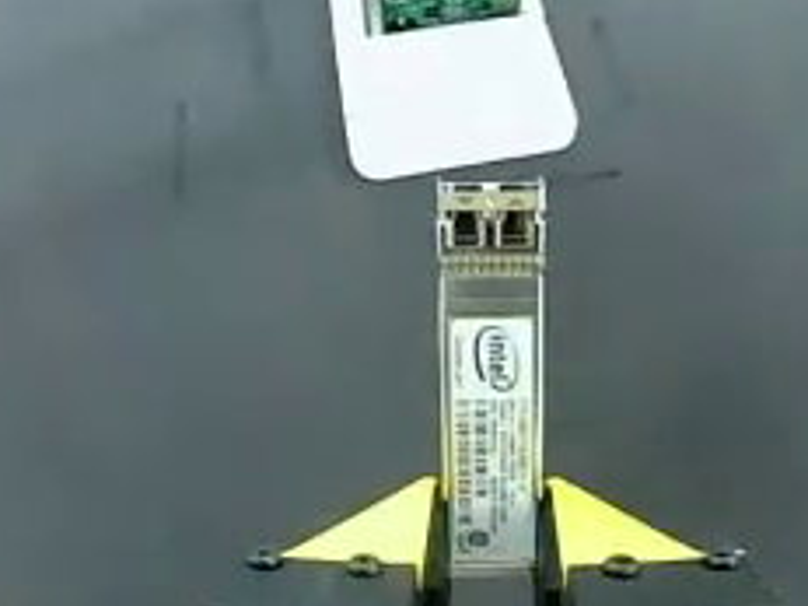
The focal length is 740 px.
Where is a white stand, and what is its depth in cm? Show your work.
Position in the image: (466, 96)
Endpoints: (341, 82), (555, 48)
Size in the image = √((555 - 341)² + (82 - 48)²) = 217 px
Physical size ≈ 8.1 cm
Distance = focal length · physical size / size in the image = 740 · 8.1 / 217 = 27.6 cm
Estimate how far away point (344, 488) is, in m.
0.201
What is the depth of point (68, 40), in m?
0.274
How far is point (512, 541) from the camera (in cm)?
10.3
